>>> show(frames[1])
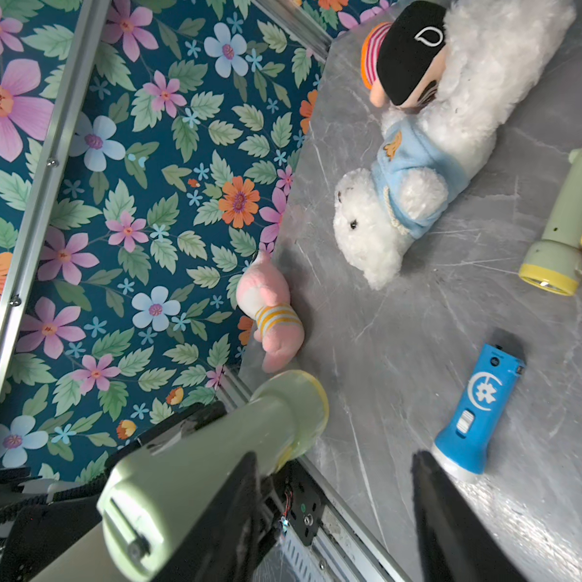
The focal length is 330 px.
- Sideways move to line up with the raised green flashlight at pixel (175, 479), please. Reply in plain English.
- Looks like 2.2 inches to the left.
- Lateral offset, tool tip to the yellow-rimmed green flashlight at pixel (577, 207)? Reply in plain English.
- From here, 8.1 inches to the right.
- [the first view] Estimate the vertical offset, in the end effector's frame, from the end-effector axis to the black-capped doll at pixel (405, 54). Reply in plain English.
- It's 5.6 inches up.
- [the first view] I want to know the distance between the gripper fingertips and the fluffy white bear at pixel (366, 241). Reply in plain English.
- 12.0 inches away.
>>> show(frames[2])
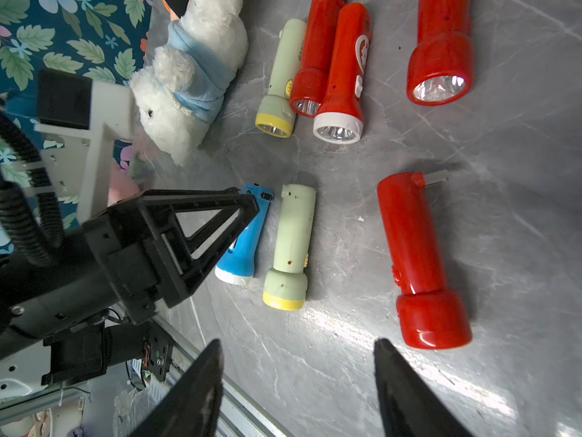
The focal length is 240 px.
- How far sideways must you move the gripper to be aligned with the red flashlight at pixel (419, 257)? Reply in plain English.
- For the red flashlight at pixel (419, 257): 3.6 inches to the right.
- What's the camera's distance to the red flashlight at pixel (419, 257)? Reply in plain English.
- I'd estimate 7.1 inches.
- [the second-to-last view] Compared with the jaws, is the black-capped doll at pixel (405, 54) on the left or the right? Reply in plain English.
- I'd say right.
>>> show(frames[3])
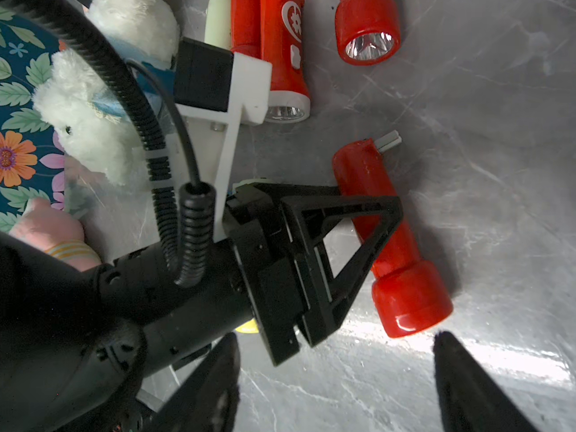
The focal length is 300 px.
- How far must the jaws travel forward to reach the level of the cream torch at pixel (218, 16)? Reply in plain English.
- I'd say 10.6 inches.
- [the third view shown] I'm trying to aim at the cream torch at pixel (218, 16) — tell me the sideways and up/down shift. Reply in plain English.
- Adjust 4.5 inches to the left and 3.5 inches up.
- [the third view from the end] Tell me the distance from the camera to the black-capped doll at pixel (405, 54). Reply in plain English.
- I'd say 15.3 inches.
